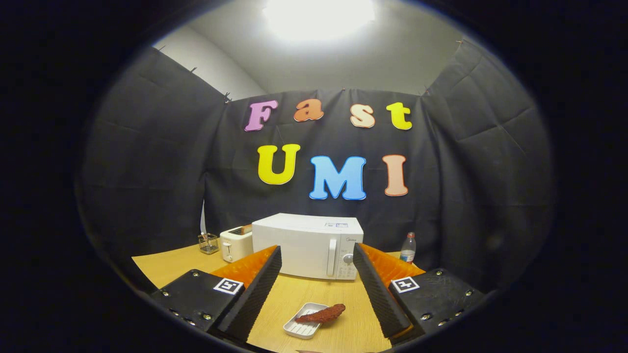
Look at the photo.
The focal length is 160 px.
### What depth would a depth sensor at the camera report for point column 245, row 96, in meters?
2.002

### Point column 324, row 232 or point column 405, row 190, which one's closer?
point column 324, row 232

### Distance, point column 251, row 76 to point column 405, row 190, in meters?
3.012

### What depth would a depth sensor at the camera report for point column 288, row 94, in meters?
1.159

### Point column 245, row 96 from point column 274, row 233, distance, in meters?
2.512

